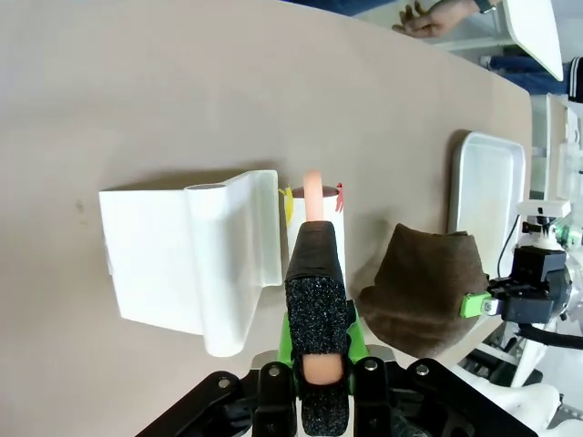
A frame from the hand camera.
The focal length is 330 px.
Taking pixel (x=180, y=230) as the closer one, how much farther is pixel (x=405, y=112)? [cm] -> 17.1
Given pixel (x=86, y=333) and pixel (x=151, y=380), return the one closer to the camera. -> pixel (x=86, y=333)
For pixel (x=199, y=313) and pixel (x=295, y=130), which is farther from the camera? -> pixel (x=295, y=130)
